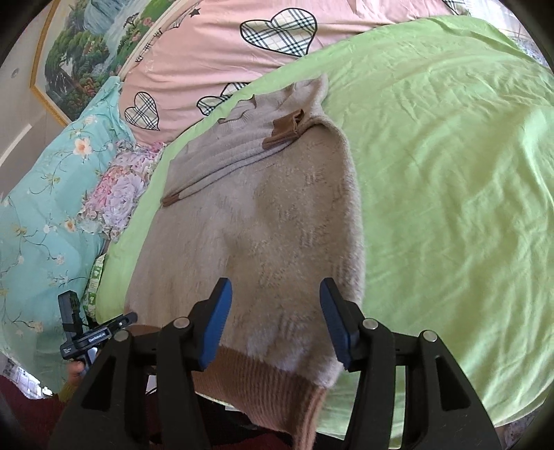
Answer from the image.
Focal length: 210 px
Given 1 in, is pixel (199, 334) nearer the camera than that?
Nope.

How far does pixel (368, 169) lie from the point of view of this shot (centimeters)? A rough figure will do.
18 cm.

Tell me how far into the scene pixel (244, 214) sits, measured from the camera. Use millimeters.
284 mm.

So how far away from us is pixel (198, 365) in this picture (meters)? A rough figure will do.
0.06 m.

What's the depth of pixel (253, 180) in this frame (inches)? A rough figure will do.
13 in.

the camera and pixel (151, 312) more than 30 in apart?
Nope.

